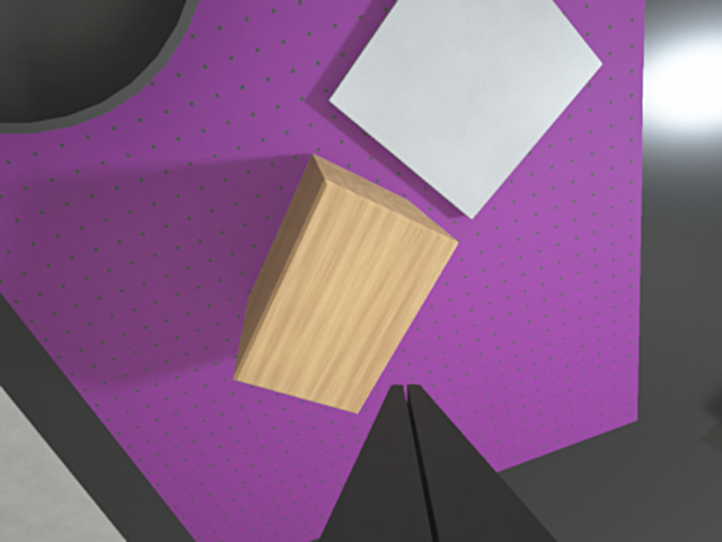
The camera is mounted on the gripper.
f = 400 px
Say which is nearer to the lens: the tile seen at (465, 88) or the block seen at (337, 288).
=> The block.
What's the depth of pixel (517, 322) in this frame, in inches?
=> 9.1 in.
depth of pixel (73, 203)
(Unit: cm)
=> 16.7 cm.
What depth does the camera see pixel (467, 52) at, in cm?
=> 16.4 cm.
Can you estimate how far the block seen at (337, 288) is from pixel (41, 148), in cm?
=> 13.3 cm.
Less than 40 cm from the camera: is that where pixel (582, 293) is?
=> Yes.
